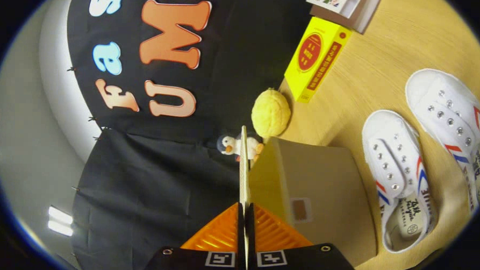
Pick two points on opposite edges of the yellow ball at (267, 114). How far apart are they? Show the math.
True size: about 14.4 cm
Endpoints: (251, 120), (289, 106)
Size in pixels = sqrt((289 - 251)^2 + (120 - 106)^2) = 40 px
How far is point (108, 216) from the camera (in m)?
0.792
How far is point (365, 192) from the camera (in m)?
0.227
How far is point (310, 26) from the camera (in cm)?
45.2
